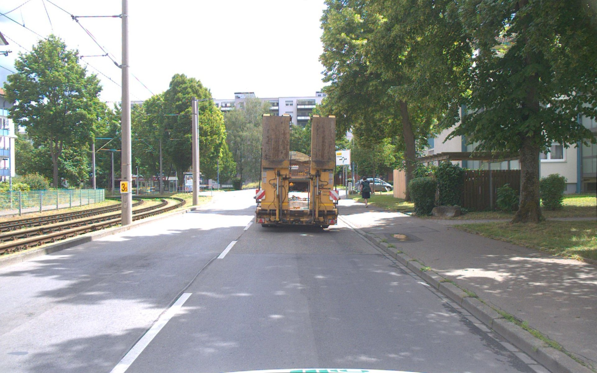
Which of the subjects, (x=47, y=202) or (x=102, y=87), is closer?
(x=47, y=202)

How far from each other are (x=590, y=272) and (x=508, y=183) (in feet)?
38.7

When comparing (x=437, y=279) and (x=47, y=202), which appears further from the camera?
(x=47, y=202)

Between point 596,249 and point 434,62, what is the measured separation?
714 cm

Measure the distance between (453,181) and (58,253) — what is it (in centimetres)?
1440

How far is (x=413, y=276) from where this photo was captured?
8.40m

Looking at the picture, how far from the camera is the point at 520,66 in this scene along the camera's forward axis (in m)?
13.6

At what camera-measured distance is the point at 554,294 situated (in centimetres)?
649

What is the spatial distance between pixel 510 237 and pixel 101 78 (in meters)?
45.8

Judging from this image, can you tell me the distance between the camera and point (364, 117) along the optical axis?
30.6m

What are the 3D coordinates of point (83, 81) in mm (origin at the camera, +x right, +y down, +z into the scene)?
(-20998, -9222, 47879)

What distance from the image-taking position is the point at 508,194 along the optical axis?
1881 centimetres

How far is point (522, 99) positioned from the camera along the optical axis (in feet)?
46.8

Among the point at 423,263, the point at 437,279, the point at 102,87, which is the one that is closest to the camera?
the point at 437,279

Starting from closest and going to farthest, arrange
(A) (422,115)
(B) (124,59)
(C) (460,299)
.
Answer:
(C) (460,299)
(B) (124,59)
(A) (422,115)

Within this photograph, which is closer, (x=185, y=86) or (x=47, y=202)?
(x=47, y=202)

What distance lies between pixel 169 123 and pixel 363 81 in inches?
1661

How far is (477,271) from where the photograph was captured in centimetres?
822

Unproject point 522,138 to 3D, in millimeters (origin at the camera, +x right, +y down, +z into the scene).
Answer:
(6246, -1215, 14297)

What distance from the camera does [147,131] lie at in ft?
236

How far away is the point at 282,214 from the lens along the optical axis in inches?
591

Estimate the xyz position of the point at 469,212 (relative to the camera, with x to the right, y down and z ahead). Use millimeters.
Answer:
(6327, 1067, 19160)

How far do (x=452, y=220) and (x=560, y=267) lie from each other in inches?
376
